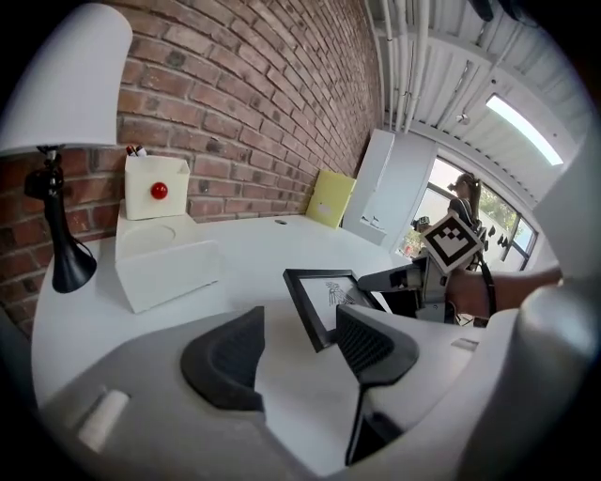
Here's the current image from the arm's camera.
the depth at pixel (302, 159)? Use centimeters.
~66.2 cm
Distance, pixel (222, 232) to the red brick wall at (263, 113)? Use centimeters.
~40.6 cm
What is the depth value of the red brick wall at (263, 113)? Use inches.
~14.3 in
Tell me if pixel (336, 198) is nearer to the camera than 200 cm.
Yes
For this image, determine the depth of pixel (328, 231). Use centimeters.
~77.0 cm
